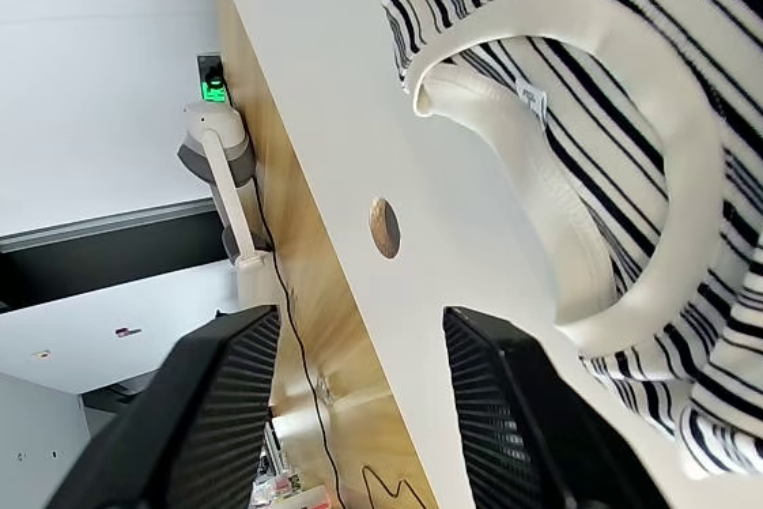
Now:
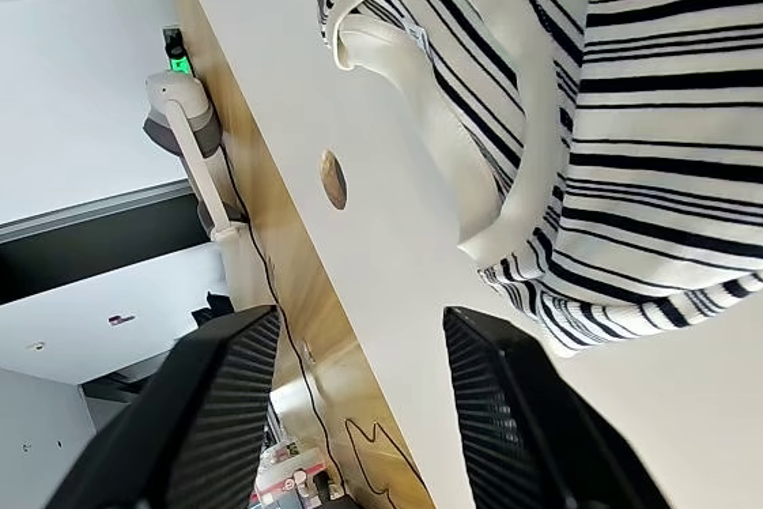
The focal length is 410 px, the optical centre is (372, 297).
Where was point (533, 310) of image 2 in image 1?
[655, 416]
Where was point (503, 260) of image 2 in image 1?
[619, 353]
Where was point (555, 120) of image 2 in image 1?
[714, 212]
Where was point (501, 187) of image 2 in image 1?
[620, 270]
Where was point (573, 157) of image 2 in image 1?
[756, 266]
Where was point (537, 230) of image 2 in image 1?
[670, 327]
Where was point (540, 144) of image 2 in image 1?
[687, 235]
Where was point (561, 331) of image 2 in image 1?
[707, 456]
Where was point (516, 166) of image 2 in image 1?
[648, 253]
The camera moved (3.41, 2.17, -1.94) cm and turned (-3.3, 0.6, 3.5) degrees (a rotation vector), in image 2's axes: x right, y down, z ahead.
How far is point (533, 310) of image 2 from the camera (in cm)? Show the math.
In image 1: (655, 416)
Lens distortion: small
Without the rotation = (655, 416) rotated by (3.3, -0.6, -3.5) degrees = (651, 373)
Parallax in x = 651 − 533 = 118 px
Pixels from centre = 651 − 372 = 279 px
Depth = (focal length × move right − pixels from centre × move ahead) / parallax = (410 × 3.41 − 279 × (-1.94)) / 118 = (1398.1 − (-541.26)) / 118 = 1939.36 / 118 = 16.4 cm
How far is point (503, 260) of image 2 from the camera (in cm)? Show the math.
In image 1: (619, 353)
Lens distortion: small
Without the rotation = (619, 353) rotated by (3.3, -0.6, -3.5) degrees = (614, 314)
Parallax in x = 614 − 503 = 111 px
Pixels from centre = 614 − 372 = 242 px
Depth = (focal length × move right − pixels from centre × move ahead) / parallax = (410 × 3.41 − 242 × (-1.94)) / 111 = (1398.1 − (-469.48)) / 111 = 1867.58 / 111 = 16.8 cm
